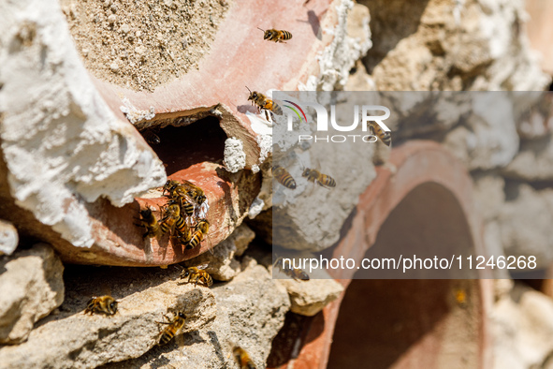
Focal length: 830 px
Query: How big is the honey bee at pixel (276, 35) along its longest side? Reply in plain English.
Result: 0.014 metres or so.
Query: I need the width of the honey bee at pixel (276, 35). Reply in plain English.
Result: 0.005 metres wide.
